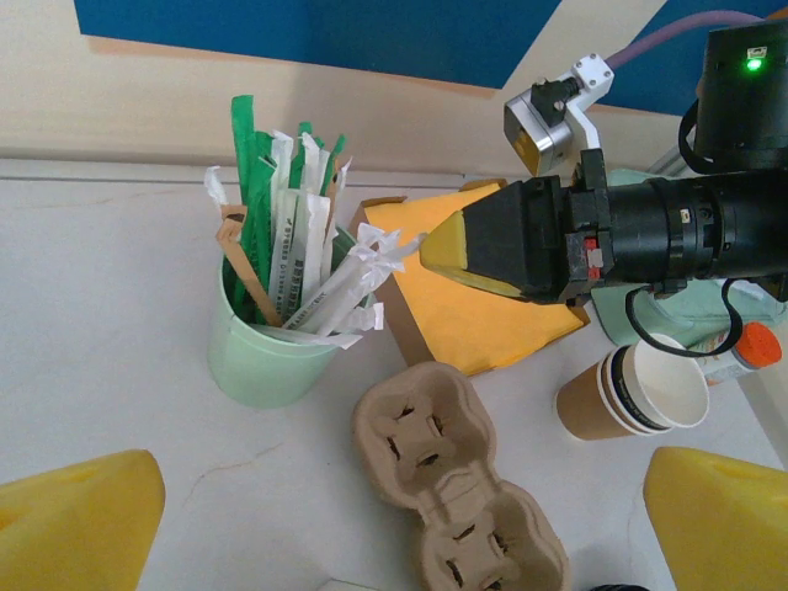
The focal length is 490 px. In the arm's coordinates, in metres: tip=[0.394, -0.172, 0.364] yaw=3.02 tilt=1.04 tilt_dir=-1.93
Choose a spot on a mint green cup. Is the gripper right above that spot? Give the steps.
Mint green cup: at (259, 357)
Spot straight below the gripper: (236, 557)
Offset right in the picture ≈ -0.015 m, ignoring height (the point only appears right of the landing spot because of the viewpoint)
Offset up in the picture ≈ 0.112 m
Picture right, in the arm's axes = (cos(yaw), sin(yaw)) = (cos(3.02), sin(3.02)) = (-0.993, 0.121)
Picture up, in the arm's axes = (-sin(yaw), cos(yaw)) = (-0.121, -0.993)
Move = offset right × picture right + offset up × picture up = -0.015 × (-0.993, 0.121) + 0.112 × (-0.121, -0.993) = (0.001, -0.113) m
Goal = tip + move = (0.394, -0.172) + (0.001, -0.113) = (0.395, -0.285) m
Distance to move = √(0.001² + (-0.113)²) = 0.113 m
Lined up (within 0.02 m)? 0.113 ≥ 0.02, so no
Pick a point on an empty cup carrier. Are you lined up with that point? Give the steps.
Empty cup carrier: at (450, 486)
Spot straight below the gripper: (236, 557)
Offset right in the picture ≈ 0.143 m
Offset up in the picture ≈ 0.048 m
Picture right, in the arm's axes = (cos(yaw), sin(yaw)) = (cos(3.02), sin(3.02)) = (-0.993, 0.121)
Picture up, in the arm's axes = (-sin(yaw), cos(yaw)) = (-0.121, -0.993)
Move = offset right × picture right + offset up × picture up = 0.143 × (-0.993, 0.121) + 0.048 × (-0.121, -0.993) = (-0.148, -0.030) m
Goal = tip + move = (0.394, -0.172) + (-0.148, -0.030) = (0.246, -0.202) m
Distance to move = √((-0.148)² + (-0.030)²) = 0.151 m
Lined up (within 0.02 m)? 0.151 ≥ 0.02, so no
